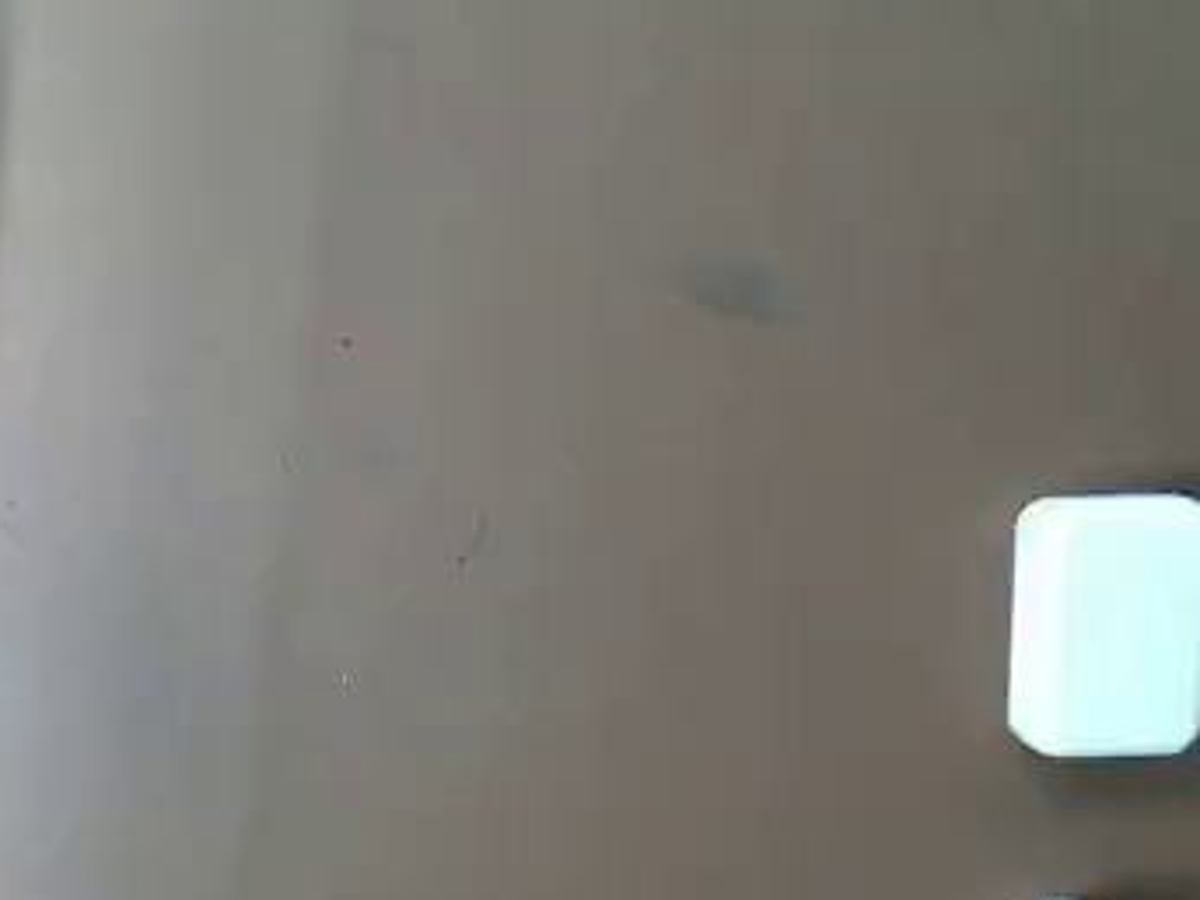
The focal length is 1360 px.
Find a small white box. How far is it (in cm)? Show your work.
Pixel: (1121, 607)
Edges: (1116, 495), (1116, 758)
Apparent size = 758 − 495 = 263 px
Physical size ≈ 10.8 cm
Depth = focal length × physical size ÷ apparent size = 1360 × 10.8 ÷ 263 = 55.8 cm
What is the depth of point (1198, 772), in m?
0.599
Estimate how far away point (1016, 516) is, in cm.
57.8
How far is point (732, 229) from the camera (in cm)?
55.6
